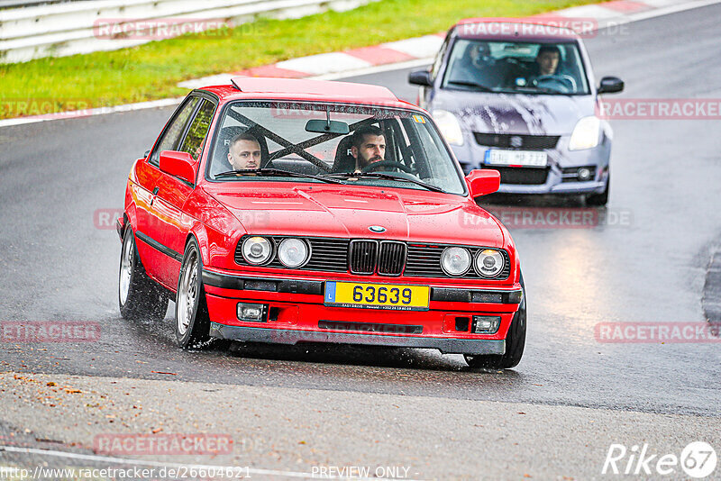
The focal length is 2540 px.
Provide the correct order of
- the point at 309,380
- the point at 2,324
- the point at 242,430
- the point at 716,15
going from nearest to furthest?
the point at 242,430
the point at 309,380
the point at 2,324
the point at 716,15

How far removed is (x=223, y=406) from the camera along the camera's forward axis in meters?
11.7

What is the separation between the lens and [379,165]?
1614cm

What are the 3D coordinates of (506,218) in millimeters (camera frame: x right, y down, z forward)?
(1556, -235, 26969)

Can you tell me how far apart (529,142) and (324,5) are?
86.1 ft

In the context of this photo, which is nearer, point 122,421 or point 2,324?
point 122,421

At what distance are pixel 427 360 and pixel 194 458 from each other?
5959 mm

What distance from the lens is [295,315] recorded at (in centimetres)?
1380

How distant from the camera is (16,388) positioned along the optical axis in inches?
473

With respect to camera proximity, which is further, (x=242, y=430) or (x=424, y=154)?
(x=424, y=154)

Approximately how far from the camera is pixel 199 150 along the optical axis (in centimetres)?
1617

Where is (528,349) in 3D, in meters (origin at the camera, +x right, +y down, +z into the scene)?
(1.15, 0.75, 17.30)

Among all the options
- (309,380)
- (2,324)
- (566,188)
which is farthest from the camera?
(566,188)

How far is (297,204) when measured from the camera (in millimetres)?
14391

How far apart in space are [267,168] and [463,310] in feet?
7.28

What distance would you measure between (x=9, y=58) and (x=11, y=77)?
826 millimetres

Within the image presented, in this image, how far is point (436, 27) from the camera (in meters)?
51.9

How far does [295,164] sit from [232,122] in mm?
514

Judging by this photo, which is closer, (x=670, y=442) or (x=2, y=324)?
(x=670, y=442)

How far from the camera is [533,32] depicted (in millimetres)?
30266

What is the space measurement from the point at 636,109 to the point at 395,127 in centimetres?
2495

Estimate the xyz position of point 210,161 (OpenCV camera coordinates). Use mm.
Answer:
(-931, -489, 15742)

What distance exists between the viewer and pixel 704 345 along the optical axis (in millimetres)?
18687
